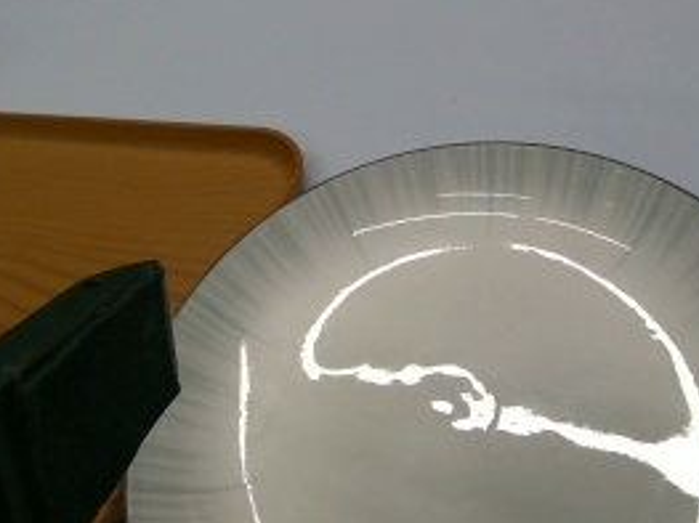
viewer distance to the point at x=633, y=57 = 10.6 in.
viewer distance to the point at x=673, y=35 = 10.8 in.
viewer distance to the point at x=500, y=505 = 5.8 in.
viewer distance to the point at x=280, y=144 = 10.3 in.
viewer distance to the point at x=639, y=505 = 5.4 in.
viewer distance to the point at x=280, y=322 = 7.6 in.
